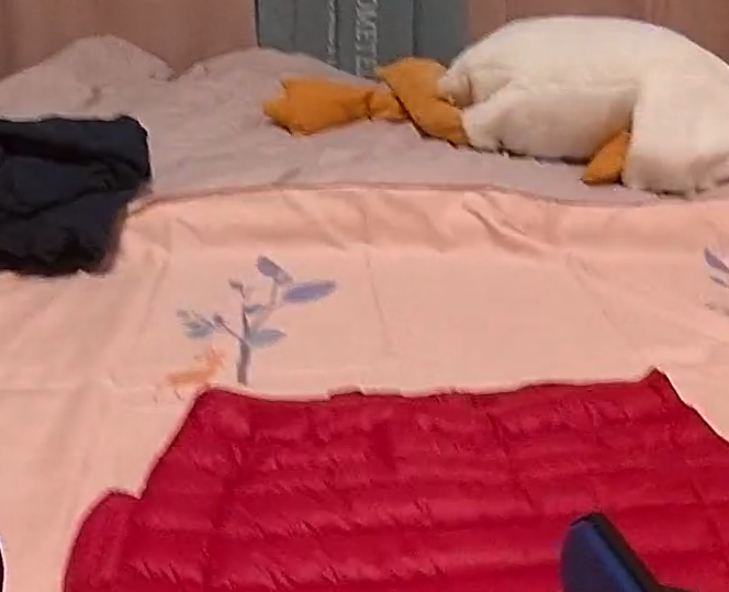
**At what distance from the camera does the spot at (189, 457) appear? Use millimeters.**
409 mm.

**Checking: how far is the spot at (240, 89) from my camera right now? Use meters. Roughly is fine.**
1.23 m.

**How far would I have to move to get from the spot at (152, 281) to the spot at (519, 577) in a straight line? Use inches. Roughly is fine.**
22 in.

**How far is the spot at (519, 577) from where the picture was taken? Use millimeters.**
312 mm.

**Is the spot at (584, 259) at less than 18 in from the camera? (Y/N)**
N.

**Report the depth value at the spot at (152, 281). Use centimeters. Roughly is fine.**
73 cm.

